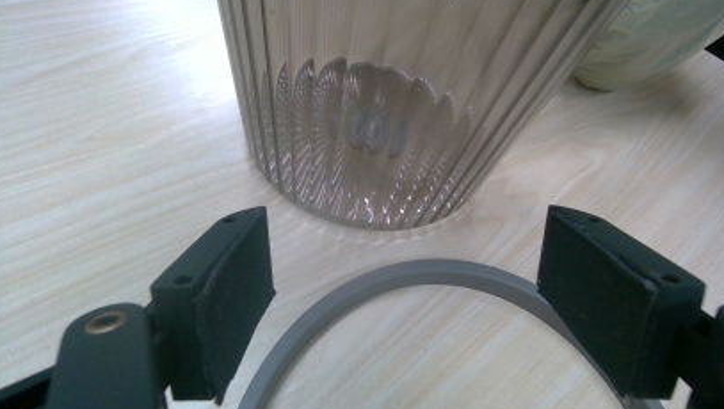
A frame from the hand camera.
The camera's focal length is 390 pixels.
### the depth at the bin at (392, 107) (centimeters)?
14.6

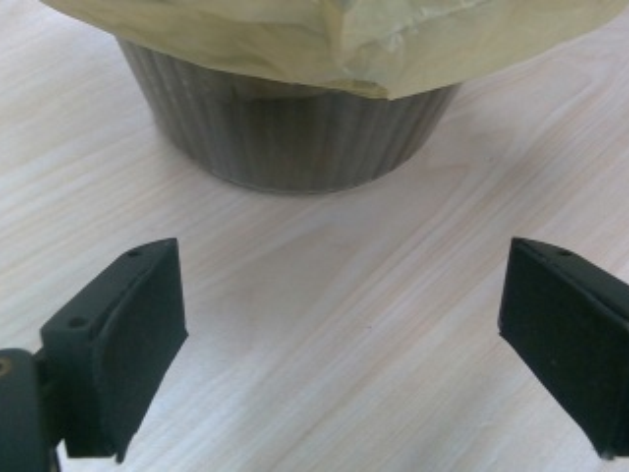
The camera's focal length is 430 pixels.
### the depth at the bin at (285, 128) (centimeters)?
16.9

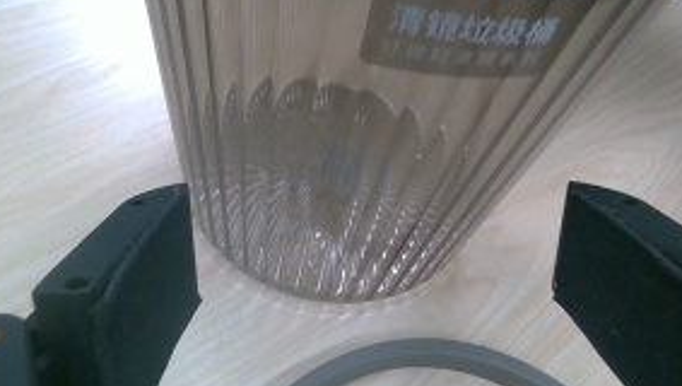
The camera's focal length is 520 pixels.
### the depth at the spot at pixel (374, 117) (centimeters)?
14.7

